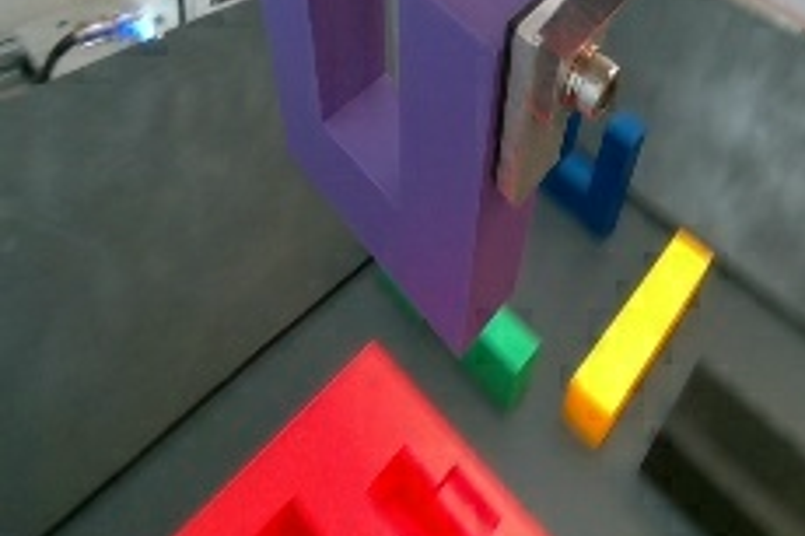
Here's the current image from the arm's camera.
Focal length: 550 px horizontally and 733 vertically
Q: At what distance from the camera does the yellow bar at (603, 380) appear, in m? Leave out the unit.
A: 0.440
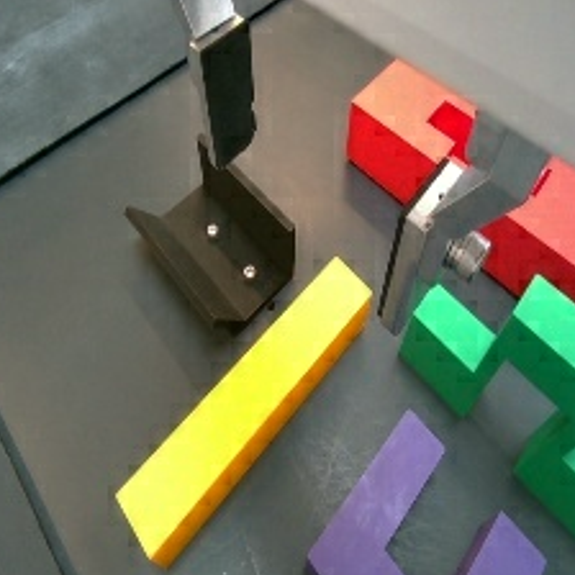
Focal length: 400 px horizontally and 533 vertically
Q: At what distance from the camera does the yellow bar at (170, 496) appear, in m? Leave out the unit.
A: 0.238
